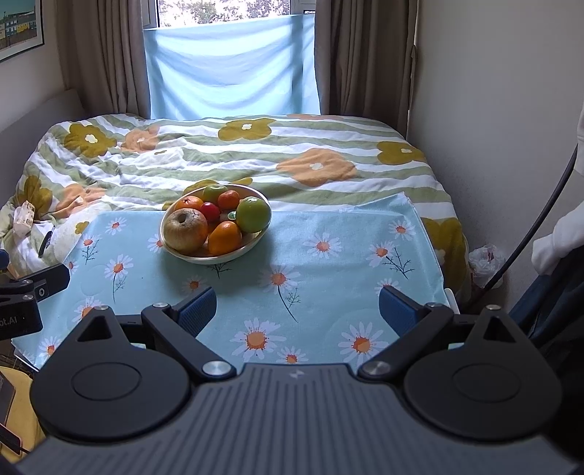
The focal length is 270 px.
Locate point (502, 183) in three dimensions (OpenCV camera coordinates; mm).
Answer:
(699, -139, 719)

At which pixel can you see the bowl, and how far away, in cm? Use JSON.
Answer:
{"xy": [219, 258], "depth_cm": 38.6}

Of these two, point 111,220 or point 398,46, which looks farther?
point 398,46

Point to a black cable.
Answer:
[537, 223]

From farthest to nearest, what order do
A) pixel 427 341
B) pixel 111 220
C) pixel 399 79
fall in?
pixel 399 79, pixel 111 220, pixel 427 341

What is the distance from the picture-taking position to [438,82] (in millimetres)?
1032

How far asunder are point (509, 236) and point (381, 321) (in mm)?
688

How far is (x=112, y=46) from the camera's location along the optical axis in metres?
1.100

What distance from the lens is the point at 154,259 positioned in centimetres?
42.3

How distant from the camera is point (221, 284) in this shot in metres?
0.390

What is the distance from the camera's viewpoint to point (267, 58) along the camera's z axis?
143.5 centimetres

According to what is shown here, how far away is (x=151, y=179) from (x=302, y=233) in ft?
2.596

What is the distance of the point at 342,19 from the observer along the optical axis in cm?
115.5

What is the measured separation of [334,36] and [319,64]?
0.196 metres

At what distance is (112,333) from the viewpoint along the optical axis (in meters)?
0.063

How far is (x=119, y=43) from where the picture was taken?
3.636ft

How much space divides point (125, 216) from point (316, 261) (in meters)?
0.418

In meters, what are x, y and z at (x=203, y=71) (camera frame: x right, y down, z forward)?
(-0.577, -0.964, 1.455)

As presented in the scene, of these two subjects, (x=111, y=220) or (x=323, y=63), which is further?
(x=323, y=63)
